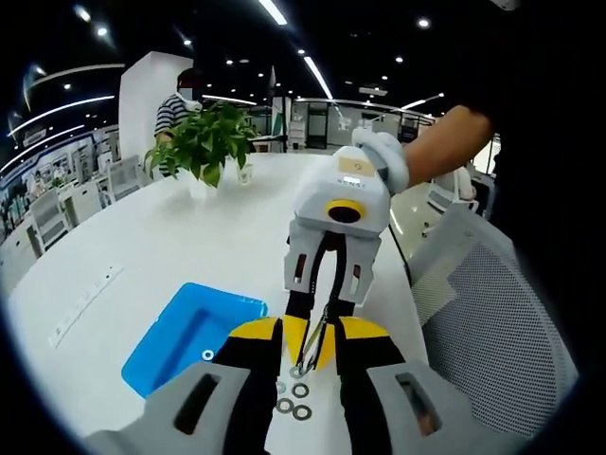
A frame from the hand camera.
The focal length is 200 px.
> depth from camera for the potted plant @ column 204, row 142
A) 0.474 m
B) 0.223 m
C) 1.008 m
A
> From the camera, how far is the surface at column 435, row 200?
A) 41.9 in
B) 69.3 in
B
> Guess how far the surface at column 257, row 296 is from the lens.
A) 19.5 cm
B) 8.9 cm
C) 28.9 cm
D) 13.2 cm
C
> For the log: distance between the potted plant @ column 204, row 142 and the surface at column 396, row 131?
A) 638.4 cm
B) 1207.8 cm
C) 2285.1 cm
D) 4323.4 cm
A
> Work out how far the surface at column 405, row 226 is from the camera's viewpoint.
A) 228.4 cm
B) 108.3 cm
A
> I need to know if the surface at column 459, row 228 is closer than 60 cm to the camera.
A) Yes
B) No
A
